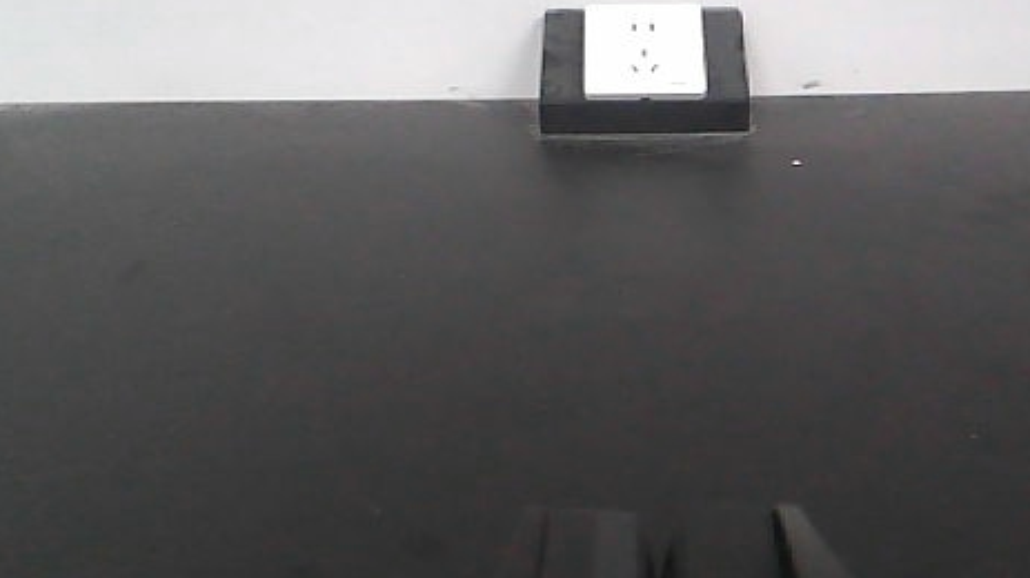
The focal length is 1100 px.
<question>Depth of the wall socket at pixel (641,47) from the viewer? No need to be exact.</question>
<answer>78 cm.</answer>
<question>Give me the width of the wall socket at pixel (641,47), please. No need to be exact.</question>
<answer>9 cm.</answer>
